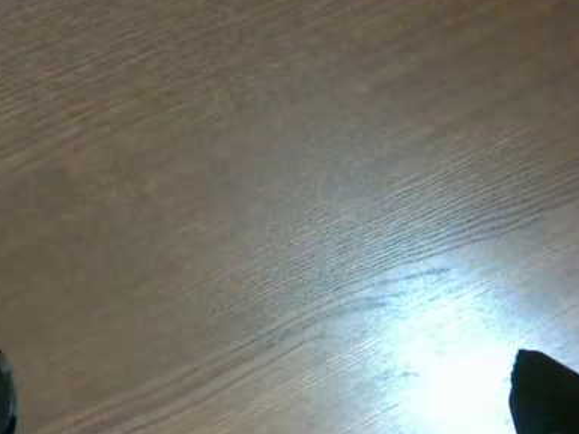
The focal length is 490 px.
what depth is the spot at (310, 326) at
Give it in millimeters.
It's about 316 millimeters away.
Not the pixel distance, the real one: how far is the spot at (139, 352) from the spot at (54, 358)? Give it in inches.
Somewhere around 1.9 inches.
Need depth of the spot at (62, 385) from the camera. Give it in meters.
Estimated at 0.277 meters.
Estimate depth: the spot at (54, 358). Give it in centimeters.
That's 27.3 centimeters.
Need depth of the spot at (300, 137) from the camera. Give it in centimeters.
Looks like 29.0 centimeters.
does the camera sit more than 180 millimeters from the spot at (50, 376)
Yes
